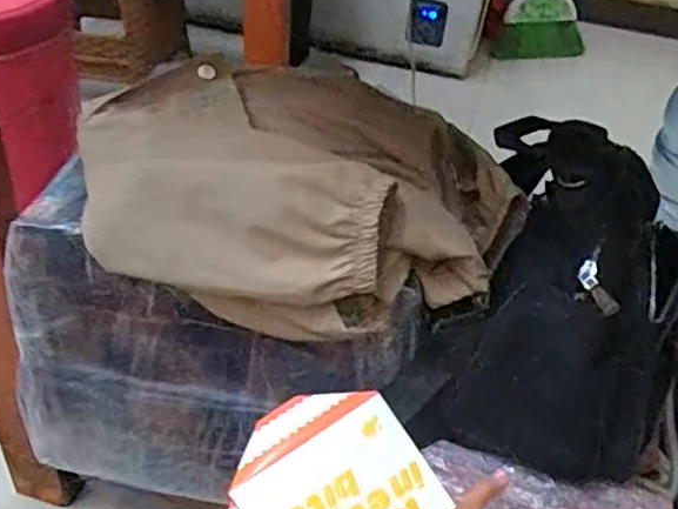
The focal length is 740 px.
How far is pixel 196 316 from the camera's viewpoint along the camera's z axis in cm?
65.7

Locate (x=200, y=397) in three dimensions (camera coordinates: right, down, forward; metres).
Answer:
(-0.134, 0.138, 0.717)

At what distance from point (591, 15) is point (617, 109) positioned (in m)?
0.625

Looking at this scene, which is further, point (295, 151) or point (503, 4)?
point (503, 4)

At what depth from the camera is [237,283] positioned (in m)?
0.595

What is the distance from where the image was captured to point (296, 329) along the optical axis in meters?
0.613

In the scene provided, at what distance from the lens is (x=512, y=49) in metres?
2.129

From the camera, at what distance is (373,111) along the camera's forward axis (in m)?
0.679

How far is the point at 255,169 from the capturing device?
58.9 cm

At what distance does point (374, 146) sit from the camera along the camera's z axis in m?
0.676

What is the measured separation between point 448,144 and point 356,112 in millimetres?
91

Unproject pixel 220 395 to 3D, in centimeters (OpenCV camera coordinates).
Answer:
(-11.4, 13.5, 71.1)

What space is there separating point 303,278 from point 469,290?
0.147 metres

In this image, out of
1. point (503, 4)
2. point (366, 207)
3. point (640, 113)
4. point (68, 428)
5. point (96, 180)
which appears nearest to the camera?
point (366, 207)

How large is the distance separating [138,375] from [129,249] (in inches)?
6.15

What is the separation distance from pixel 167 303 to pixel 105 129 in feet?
0.509

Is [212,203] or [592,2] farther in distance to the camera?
[592,2]

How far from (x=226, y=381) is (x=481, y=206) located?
288mm

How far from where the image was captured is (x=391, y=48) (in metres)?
2.016

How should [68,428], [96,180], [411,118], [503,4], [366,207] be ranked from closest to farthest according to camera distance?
[366,207], [96,180], [411,118], [68,428], [503,4]

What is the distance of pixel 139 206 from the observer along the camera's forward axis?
615mm

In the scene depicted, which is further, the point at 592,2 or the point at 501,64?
the point at 592,2

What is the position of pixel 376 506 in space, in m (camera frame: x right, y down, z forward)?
(0.022, 0.145, 0.422)
